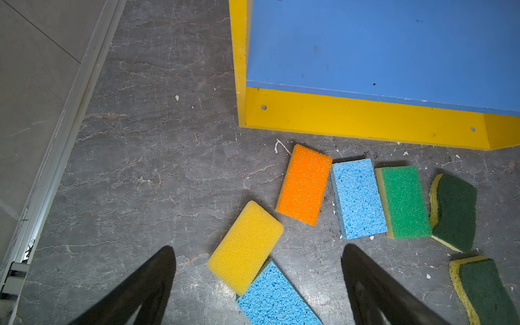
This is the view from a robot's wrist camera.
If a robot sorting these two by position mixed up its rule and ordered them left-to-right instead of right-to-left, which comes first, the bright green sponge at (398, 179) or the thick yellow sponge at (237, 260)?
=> The thick yellow sponge
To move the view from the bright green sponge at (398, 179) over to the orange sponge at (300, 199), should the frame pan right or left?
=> Left
